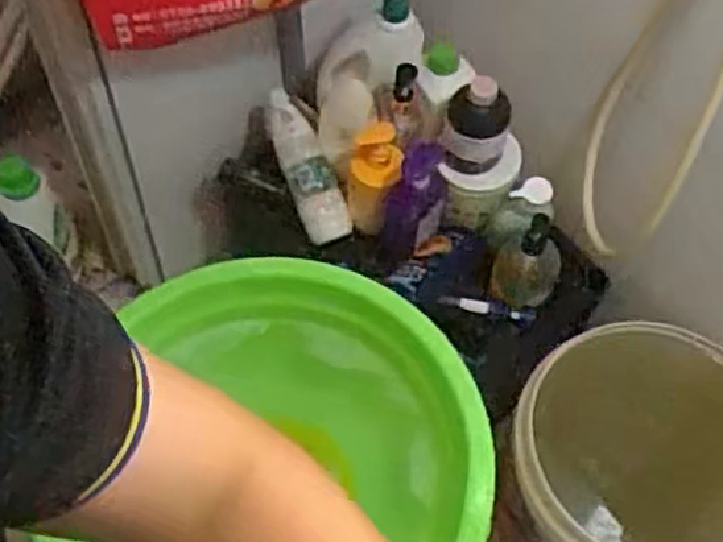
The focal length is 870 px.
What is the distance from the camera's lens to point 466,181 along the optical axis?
3.858 feet

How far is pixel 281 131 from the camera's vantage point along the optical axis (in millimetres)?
1276

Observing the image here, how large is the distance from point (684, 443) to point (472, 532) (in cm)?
58.4

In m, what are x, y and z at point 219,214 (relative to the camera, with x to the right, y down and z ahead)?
(-0.220, -0.088, 1.354)

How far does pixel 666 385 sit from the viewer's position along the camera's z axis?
119.3 cm

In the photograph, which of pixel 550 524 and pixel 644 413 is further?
pixel 644 413

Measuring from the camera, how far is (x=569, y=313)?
3.880 feet

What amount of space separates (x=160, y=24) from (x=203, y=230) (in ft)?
1.503

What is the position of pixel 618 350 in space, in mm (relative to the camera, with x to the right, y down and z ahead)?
(354, 109, 1207)

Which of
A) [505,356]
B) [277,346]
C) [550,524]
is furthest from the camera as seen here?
[505,356]

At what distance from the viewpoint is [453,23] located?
4.464ft

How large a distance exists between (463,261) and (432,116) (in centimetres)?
20.4

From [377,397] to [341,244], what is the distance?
396mm

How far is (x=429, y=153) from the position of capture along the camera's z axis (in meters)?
1.164

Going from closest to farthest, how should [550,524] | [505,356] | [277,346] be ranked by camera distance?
[277,346] → [550,524] → [505,356]

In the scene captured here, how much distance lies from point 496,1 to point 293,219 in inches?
17.07

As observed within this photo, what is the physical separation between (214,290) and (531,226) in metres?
0.456

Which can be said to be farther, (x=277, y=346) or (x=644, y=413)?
(x=644, y=413)

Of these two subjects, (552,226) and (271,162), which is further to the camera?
(271,162)

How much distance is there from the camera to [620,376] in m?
1.231

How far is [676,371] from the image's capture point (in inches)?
46.10

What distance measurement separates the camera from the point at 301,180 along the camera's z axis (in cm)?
127.0

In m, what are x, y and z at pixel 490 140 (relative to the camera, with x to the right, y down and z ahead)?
(0.168, -0.171, 1.141)
